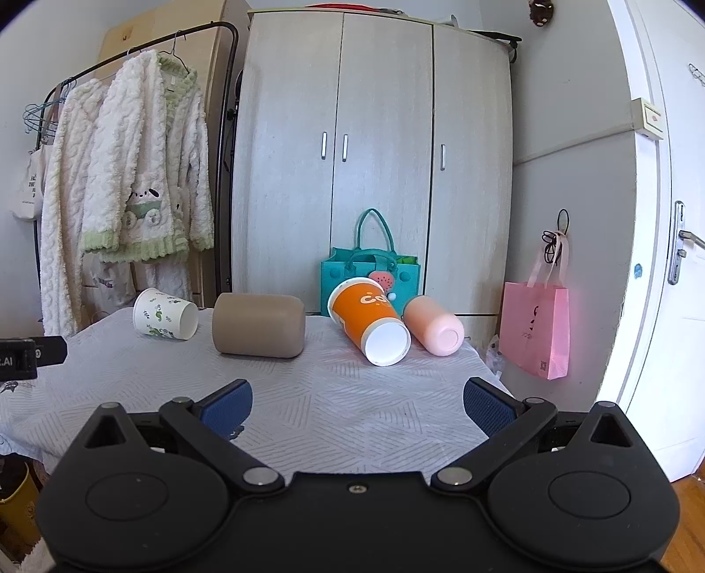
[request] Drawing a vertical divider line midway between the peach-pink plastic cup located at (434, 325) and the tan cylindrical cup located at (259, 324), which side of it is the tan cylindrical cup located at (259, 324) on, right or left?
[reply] Left
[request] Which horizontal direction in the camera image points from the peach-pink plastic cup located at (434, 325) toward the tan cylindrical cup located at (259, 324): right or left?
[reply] Left
